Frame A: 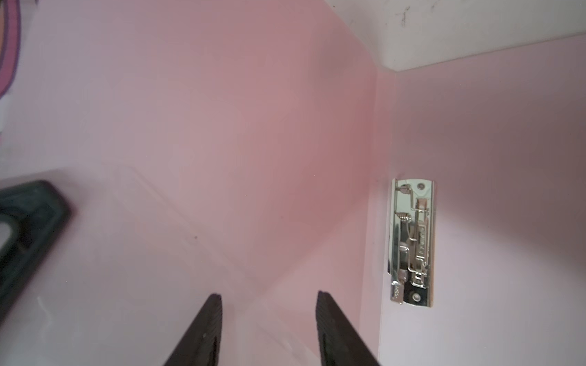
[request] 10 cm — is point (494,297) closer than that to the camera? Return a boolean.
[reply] False
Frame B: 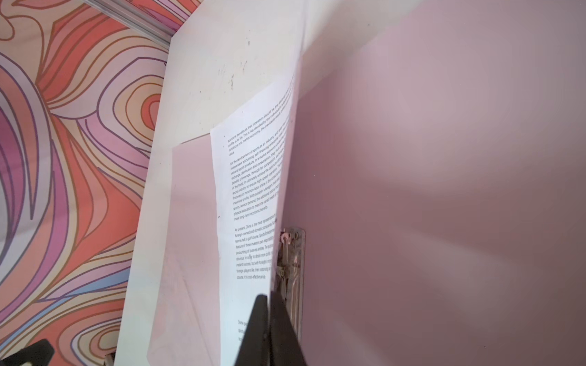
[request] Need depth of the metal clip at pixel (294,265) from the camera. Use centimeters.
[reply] 18.6 cm.
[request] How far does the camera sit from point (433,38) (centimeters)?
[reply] 14.7 cm.
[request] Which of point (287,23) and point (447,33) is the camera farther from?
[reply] Point (287,23).
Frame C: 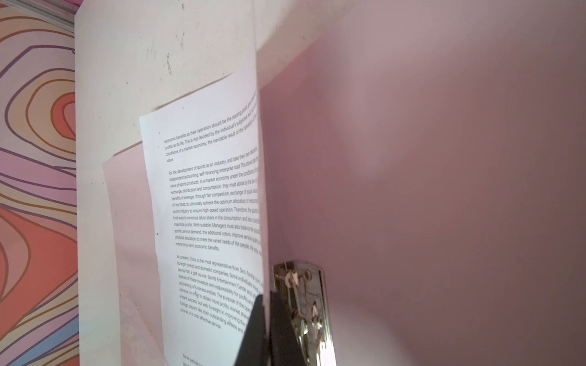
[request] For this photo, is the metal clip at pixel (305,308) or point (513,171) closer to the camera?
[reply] Point (513,171).
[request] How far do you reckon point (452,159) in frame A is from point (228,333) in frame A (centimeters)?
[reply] 17.1 cm.
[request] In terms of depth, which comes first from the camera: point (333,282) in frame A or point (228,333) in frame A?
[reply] Point (228,333) in frame A.
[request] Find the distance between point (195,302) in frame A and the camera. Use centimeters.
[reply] 9.2 cm.
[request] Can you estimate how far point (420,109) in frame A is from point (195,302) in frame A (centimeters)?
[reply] 16.6 cm.
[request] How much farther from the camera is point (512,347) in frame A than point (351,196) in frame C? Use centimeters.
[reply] 3.4 cm.
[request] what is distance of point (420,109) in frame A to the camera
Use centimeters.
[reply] 16.1 cm.
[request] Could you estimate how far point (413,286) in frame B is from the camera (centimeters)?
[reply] 13.5 cm.
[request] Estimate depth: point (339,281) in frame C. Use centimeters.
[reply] 12.8 cm.
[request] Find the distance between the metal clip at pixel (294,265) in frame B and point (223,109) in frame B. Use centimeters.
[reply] 21.5 cm.
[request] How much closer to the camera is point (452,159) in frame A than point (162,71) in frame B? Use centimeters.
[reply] 39.6 cm.
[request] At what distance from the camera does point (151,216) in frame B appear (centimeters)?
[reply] 42.4 cm.
